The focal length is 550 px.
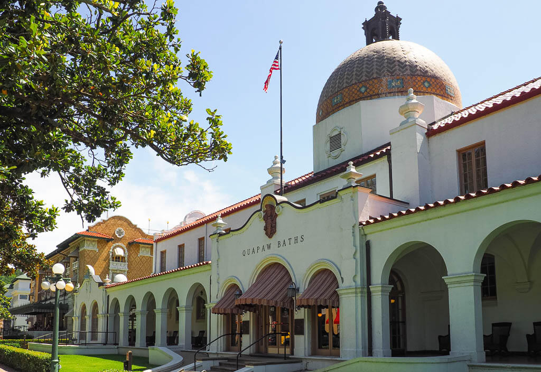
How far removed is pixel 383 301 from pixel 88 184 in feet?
27.5

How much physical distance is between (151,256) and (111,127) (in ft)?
124

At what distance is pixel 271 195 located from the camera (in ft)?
64.7

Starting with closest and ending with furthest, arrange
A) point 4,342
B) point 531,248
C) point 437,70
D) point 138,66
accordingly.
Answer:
point 138,66 < point 531,248 < point 437,70 < point 4,342

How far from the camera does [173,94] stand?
12.1 meters

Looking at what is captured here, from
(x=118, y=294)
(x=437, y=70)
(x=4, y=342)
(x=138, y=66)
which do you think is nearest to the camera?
(x=138, y=66)

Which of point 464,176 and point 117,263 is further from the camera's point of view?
point 117,263

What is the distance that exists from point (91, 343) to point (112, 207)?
21.6 m

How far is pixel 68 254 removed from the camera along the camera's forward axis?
48.6m

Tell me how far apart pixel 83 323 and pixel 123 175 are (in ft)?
91.0

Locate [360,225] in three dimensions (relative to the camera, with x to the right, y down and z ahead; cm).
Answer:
(258, 115, 1595)

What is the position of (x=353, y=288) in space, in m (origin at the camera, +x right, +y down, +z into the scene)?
(2.33, 2.88, 15.60)

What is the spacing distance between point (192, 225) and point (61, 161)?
18928mm

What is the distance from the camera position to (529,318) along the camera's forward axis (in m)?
15.4

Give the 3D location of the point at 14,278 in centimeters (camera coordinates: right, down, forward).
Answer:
(-2951, 1063, 6388)

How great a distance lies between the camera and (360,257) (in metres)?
15.8

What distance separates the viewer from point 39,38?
30.0 feet

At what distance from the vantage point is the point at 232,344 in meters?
21.7

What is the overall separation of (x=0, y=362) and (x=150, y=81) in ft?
75.4

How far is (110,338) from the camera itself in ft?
107

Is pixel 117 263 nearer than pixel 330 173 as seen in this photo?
No

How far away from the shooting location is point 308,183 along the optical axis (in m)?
21.8

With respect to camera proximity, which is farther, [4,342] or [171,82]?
[4,342]
